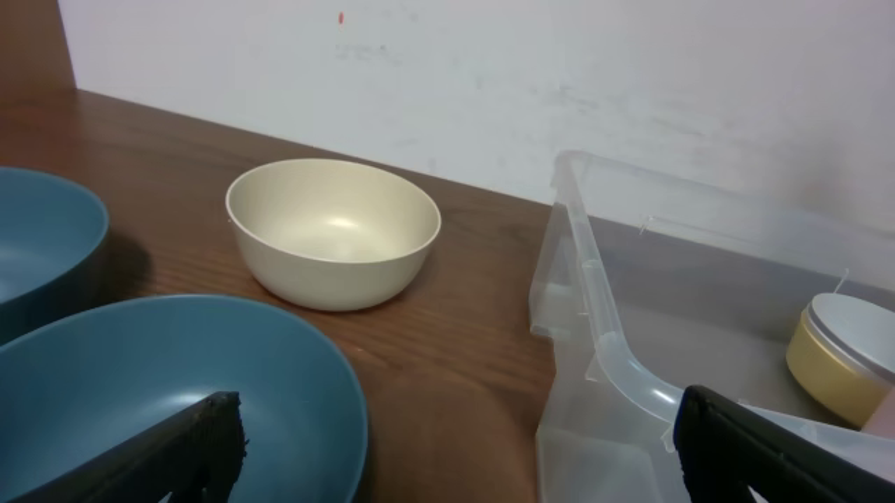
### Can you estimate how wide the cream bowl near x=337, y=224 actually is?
Maybe 14.8 cm.

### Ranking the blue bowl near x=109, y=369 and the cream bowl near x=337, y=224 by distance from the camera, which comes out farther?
The cream bowl is deeper.

